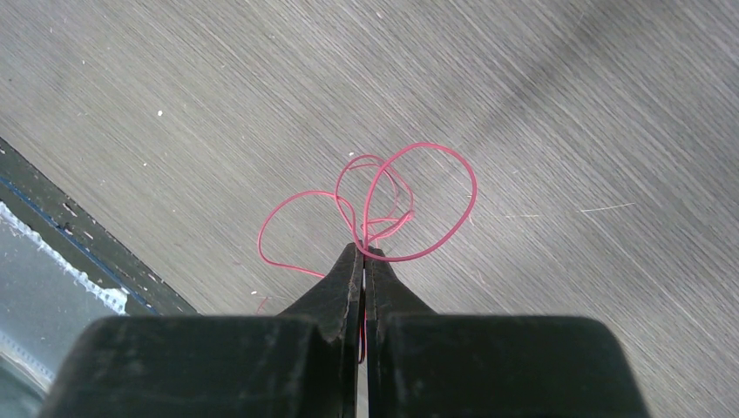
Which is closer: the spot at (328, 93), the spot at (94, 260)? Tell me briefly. Going with the spot at (328, 93).
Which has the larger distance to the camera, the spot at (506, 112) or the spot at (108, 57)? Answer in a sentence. The spot at (108, 57) is the farther one.
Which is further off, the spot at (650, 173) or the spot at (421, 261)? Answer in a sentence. The spot at (421, 261) is further.
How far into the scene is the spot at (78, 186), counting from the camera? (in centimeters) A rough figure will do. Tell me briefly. 40 cm from the camera.
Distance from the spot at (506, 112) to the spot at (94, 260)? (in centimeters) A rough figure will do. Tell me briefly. Straight line: 49 cm.
